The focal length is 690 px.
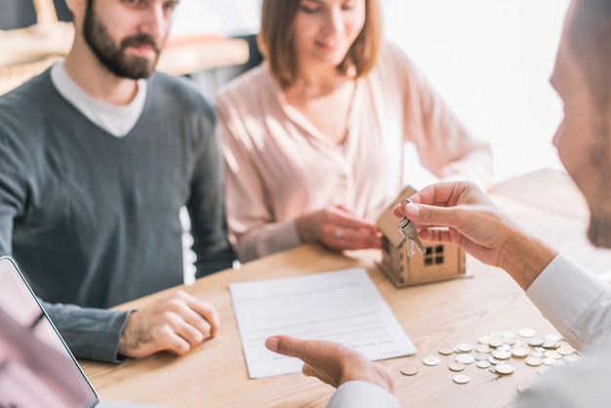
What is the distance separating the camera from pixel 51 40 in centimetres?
250

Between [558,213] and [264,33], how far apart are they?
909mm

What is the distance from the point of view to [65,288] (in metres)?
1.70

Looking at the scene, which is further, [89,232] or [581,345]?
[89,232]

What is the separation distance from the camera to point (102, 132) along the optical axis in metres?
1.67

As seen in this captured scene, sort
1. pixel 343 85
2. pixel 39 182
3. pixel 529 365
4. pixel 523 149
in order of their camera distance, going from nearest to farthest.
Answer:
1. pixel 529 365
2. pixel 39 182
3. pixel 343 85
4. pixel 523 149

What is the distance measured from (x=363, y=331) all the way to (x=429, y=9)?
2.39 m

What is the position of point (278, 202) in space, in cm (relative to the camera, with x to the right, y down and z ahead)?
(-7, 0, 191)

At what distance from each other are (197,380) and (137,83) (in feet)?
2.92

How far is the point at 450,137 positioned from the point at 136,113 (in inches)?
35.3

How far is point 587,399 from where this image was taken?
2.16ft

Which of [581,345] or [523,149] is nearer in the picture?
[581,345]

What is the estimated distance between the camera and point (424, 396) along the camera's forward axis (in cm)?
108

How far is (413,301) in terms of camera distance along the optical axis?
1.38 m

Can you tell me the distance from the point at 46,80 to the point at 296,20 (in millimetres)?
649

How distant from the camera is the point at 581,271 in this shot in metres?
1.08

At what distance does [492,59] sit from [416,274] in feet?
6.67

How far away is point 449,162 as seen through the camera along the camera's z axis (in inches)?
79.9

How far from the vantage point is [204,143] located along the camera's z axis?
1.89 meters

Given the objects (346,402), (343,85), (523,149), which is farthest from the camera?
(523,149)

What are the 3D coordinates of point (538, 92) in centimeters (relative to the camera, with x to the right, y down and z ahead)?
(104, -50, 310)

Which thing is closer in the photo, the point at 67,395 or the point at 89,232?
the point at 67,395

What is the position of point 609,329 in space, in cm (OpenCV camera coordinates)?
(45, 19, 103)
